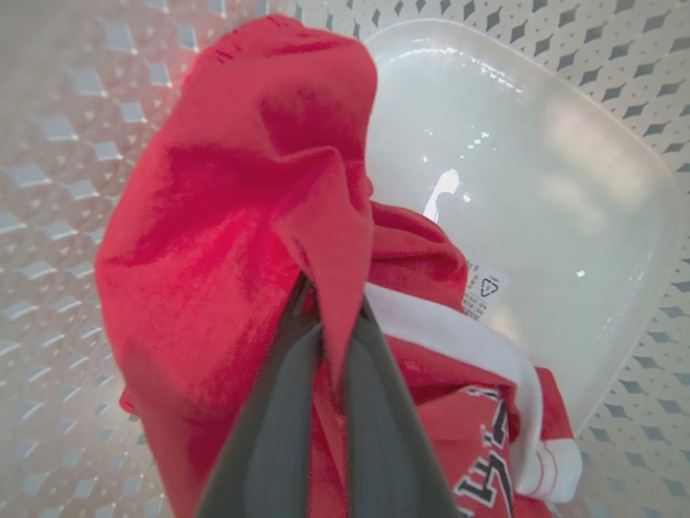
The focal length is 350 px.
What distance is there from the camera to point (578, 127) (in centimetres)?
17.0

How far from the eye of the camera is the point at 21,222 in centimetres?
7.1

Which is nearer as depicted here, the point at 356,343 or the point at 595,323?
the point at 356,343

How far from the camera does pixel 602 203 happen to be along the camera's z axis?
0.175 metres

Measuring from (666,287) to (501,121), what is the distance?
10.8 centimetres

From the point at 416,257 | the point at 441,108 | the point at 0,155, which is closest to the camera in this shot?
the point at 0,155

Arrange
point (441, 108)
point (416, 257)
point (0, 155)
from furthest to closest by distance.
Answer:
point (441, 108), point (416, 257), point (0, 155)

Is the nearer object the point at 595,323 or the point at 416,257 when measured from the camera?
the point at 416,257

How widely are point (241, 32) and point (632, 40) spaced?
5.58 inches

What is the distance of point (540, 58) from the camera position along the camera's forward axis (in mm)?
157

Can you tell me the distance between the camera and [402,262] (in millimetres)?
148

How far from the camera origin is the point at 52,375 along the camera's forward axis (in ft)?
0.326

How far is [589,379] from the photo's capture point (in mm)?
175

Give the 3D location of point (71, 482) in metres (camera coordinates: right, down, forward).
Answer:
(-0.093, 0.076, 0.111)

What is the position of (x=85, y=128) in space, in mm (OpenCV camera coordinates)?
(-59, -30, 74)

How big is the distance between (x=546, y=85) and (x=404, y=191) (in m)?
0.080

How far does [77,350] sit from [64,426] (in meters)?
0.029

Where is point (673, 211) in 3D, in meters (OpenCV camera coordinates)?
(0.153, -0.022, 0.168)

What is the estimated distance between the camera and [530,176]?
175 mm

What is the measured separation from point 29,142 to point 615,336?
0.230m

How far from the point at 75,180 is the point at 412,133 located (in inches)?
5.66

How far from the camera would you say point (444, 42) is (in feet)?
0.542

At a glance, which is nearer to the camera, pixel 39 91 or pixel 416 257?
pixel 39 91
